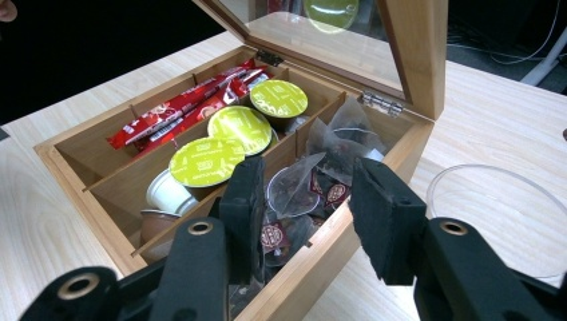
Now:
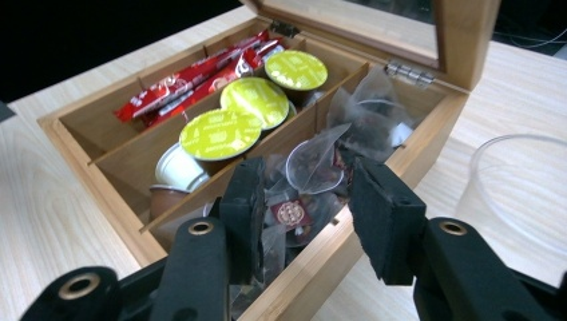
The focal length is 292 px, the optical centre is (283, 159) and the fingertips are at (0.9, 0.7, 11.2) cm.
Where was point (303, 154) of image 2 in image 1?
[284, 179]
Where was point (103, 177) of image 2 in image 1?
[97, 202]
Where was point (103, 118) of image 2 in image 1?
[97, 144]
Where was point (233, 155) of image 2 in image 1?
[218, 182]
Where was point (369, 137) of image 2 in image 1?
[344, 163]
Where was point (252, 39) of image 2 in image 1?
[238, 68]
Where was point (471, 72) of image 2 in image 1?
[433, 105]
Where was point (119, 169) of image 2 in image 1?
[112, 194]
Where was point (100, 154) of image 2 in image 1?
[94, 180]
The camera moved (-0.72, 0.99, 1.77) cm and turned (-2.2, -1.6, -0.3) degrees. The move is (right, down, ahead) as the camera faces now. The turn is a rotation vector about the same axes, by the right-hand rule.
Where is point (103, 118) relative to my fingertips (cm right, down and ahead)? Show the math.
Same point in image 1: (97, 144)
Lens distortion: small, but the point shifts too little to triangulate reliably
Depth by eye ≈ 24.1 cm
Right of the camera ≈ -15.0 cm
Down from the camera ≈ -3.5 cm
From the fingertips = (right, down, depth) - fingertips = (-15.0, -3.5, 24.1) - (0.9, 0.7, 11.2) = (-15.9, -4.2, 12.9) cm
If I closed now, would that point be between the fingertips? no
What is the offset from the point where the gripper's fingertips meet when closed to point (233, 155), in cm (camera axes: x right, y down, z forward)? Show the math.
Same point in image 1: (218, 182)
Lens distortion: small
Without the rotation = (218, 182) rotated by (2.2, 1.6, 0.3) degrees = (227, 170)
Disparity in y = 170 - 155 = 15 px
Pixels from centre = 170 - 159 = 11 px
Depth = (focal length · move down - pixels from centre · move ahead) / disparity = (292 · 0.99 - 11 · 1.77) / 15 = (289.08 - 19.47) / 15 = 269.61 / 15 = 18.0 cm
Right of the camera = (x - centre x) · depth / focal length = (233 - 283) · 18.0 / 292 = -3.1 cm
Down from the camera = (y - centre y) · depth / focal length = (155 - 159) · 18.0 / 292 = -0.2 cm
From the fingertips = (right, down, depth) - fingertips = (-3.1, -0.2, 18.0) - (0.9, 0.7, 11.2) = (-4.0, -0.9, 6.8) cm
If I closed now, would that point be between the fingertips? no
